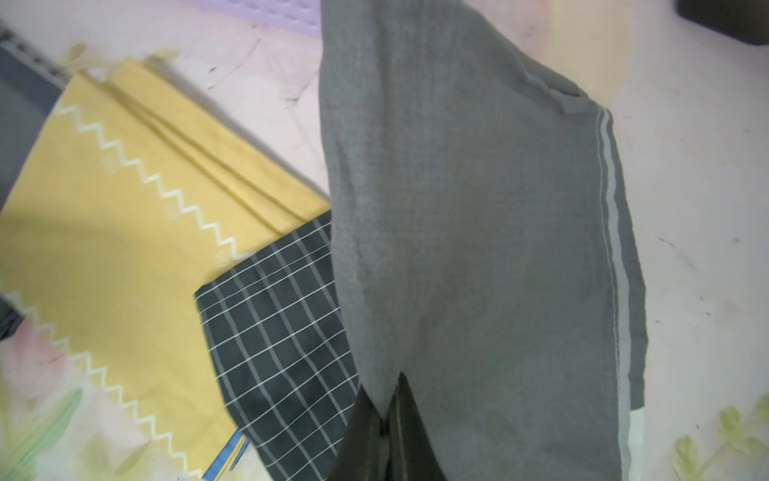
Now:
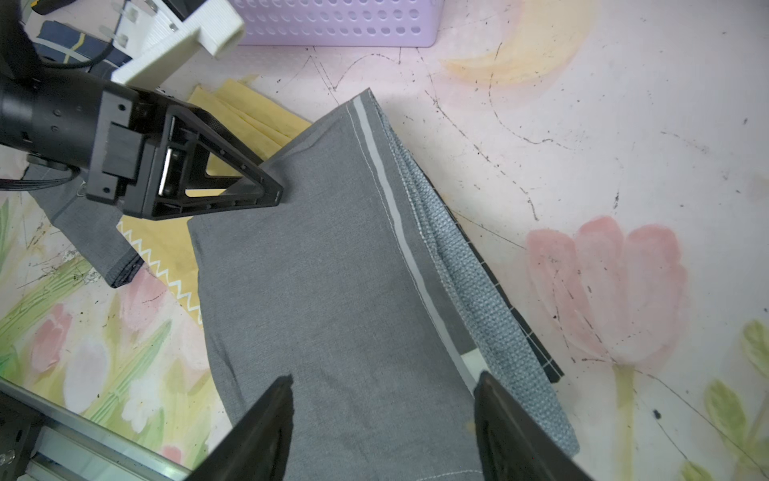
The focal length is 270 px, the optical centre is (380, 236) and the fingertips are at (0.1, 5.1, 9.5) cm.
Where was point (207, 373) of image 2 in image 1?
[138, 451]
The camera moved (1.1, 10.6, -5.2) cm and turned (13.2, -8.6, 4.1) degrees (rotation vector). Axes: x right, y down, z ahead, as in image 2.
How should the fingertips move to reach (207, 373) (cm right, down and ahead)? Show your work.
Same point in image 1: (138, 451)
Lens distortion: small
Corrected for the turn = (138, 451) rotated by (-13.2, 8.6, -4.1) degrees = (175, 557)
Disparity in y = 557 - 373 = 184 px
Pixels from centre = 557 - 236 = 321 px
Depth = (focal length * move down - pixels from centre * move ahead) / disparity = (270 * 10.6 - 321 * (-5.2)) / 184 = (2862 - (-1669.2)) / 184 = 4531.2 / 184 = 24.6 cm
Right of the camera ≈ -15.8 cm
Down from the camera ≈ 11.7 cm
From the fingertips = (right, down, depth) - fingertips = (-15.8, 11.7, 24.6) - (0.1, 5.1, 9.5) = (-15.9, 6.6, 15.1) cm
Between the fingers? no
